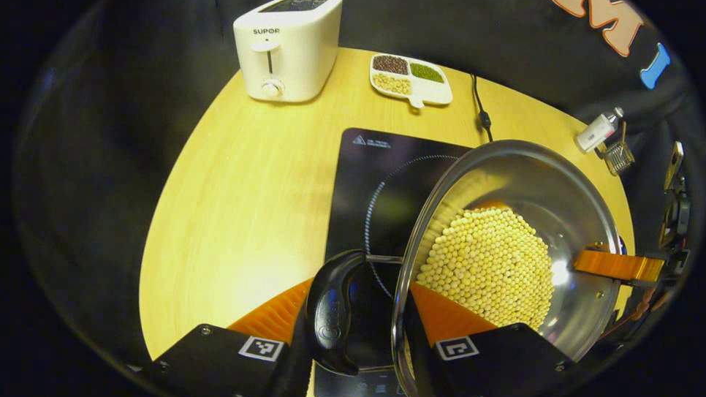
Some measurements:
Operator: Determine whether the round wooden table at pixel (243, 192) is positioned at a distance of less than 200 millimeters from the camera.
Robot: No
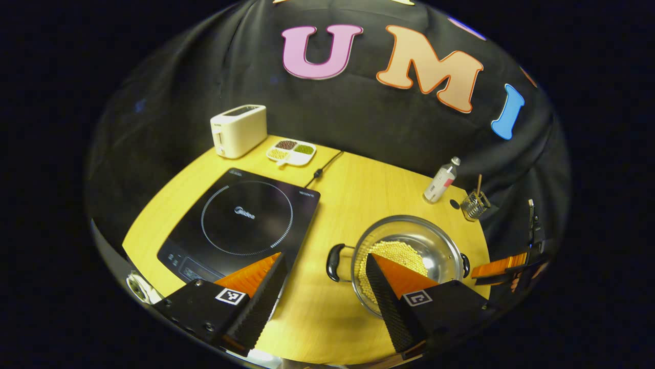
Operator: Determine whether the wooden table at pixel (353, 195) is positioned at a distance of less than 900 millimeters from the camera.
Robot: Yes
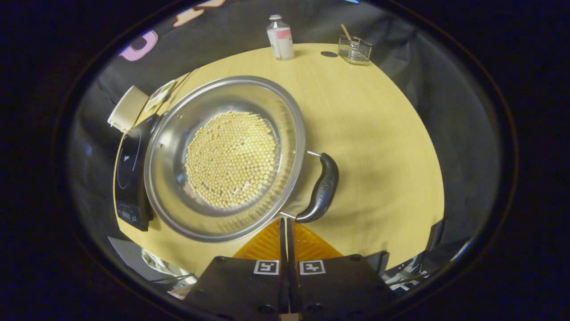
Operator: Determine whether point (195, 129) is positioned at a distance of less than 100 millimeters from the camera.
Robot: No
